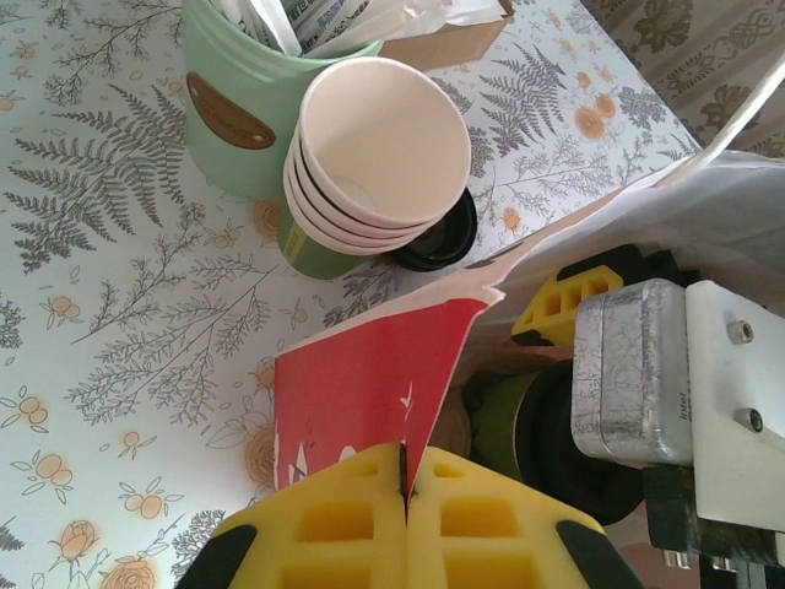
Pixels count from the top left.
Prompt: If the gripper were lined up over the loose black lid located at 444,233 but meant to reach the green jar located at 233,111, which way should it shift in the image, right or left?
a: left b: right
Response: a

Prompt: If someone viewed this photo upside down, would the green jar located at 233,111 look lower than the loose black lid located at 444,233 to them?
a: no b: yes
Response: b

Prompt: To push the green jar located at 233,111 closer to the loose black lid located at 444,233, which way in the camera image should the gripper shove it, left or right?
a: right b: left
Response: a

